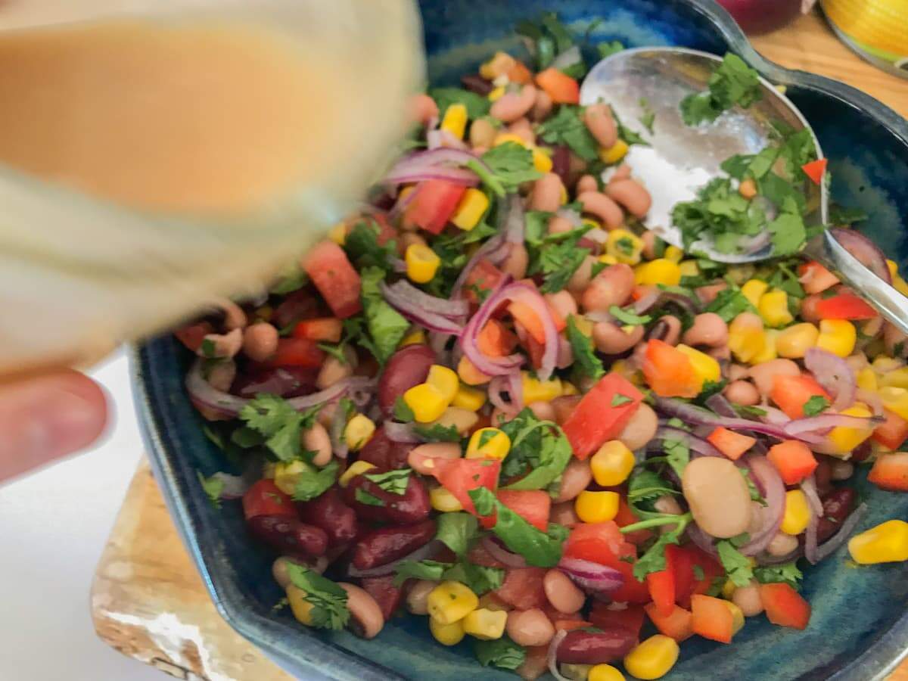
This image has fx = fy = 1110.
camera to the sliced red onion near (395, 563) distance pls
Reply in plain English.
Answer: I'd estimate 9.5 inches.
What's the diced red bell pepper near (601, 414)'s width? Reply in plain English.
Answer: Probably around 0.5 inches.
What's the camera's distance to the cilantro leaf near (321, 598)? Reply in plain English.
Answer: Approximately 9.1 inches.
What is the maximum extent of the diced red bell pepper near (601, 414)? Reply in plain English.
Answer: About 0.8 inches, I think.
